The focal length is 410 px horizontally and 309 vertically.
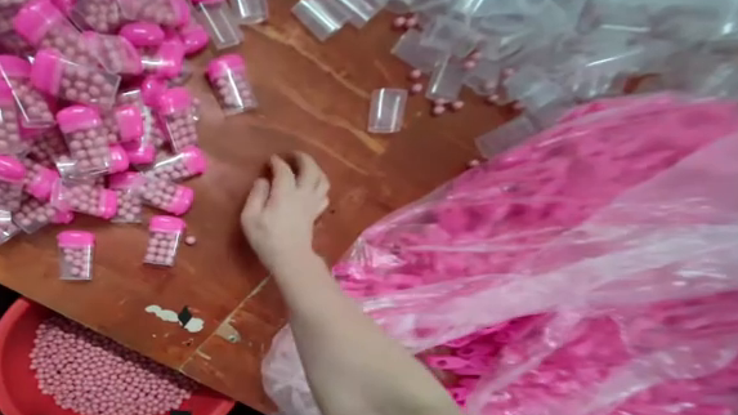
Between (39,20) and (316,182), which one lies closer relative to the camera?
(39,20)

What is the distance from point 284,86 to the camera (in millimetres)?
516

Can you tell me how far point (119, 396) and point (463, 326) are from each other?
42.4 centimetres

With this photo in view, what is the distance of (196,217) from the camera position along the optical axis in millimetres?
452

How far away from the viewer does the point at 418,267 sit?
1.712 ft

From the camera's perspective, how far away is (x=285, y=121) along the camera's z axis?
51.0 centimetres

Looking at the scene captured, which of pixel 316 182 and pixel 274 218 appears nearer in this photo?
pixel 274 218

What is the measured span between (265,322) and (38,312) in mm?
312

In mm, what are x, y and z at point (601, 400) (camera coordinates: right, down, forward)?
(241, 280, 554)

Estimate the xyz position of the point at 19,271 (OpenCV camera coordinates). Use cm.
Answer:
(-34.7, 6.7, 33.7)

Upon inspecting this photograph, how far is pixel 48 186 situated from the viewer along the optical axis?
33.3cm

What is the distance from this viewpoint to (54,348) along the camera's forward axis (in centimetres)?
41.0

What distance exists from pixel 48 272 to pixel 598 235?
1.723ft

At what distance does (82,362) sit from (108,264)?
0.210 meters

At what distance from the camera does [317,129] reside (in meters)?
0.529

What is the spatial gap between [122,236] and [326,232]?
235mm

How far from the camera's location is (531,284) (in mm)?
474

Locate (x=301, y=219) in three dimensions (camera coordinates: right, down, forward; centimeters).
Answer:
(-5.6, 0.9, 42.6)

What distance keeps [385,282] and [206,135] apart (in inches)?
11.64

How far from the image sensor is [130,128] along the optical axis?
0.374 meters
